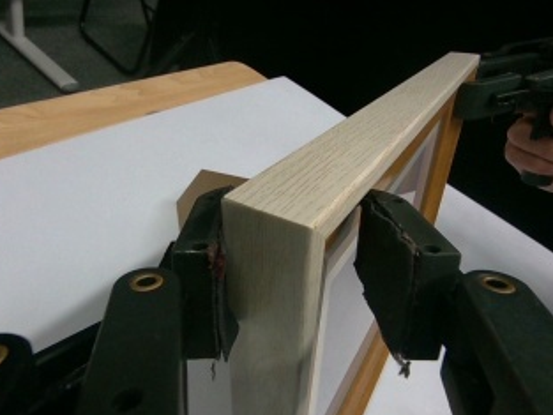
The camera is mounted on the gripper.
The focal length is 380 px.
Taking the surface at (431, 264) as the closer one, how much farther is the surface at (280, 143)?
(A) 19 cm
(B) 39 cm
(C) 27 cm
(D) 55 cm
(B)

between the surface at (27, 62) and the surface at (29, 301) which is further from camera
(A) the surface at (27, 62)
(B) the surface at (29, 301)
(A)

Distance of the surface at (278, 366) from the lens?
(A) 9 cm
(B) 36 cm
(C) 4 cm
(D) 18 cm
(A)

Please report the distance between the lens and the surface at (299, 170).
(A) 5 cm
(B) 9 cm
(B)

